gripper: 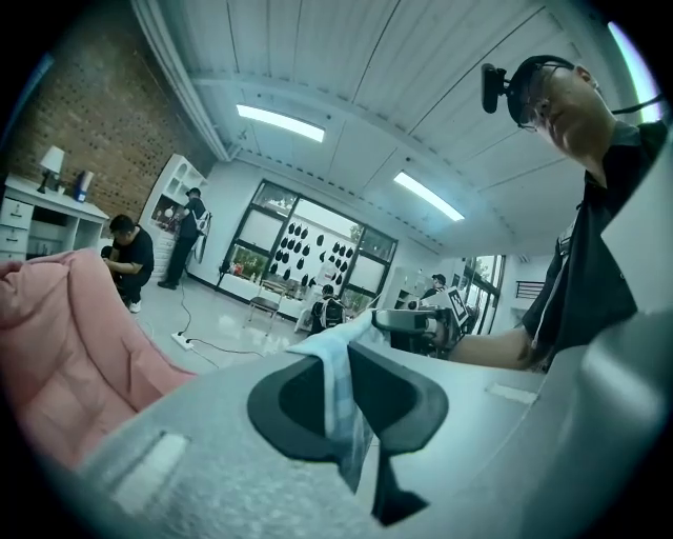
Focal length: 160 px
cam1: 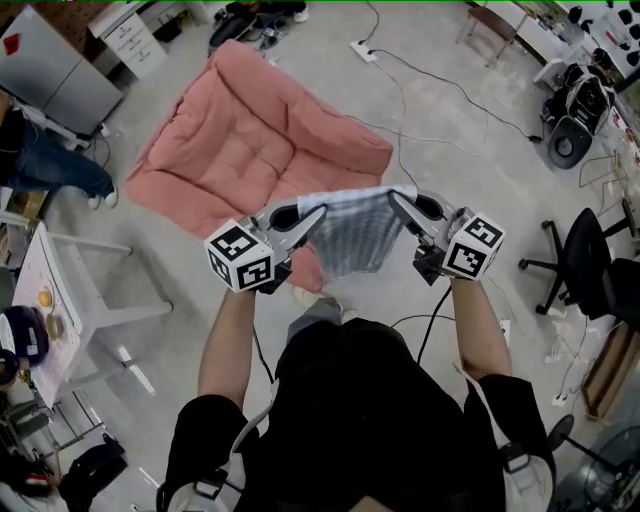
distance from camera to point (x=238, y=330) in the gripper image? 1.76 m.
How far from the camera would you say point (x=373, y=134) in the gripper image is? 1.63 m.
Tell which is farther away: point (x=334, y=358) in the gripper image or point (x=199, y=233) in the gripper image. Point (x=199, y=233) in the gripper image.
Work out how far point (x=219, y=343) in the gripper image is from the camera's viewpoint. 1.31 m.
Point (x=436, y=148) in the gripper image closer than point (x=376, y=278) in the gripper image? Yes.
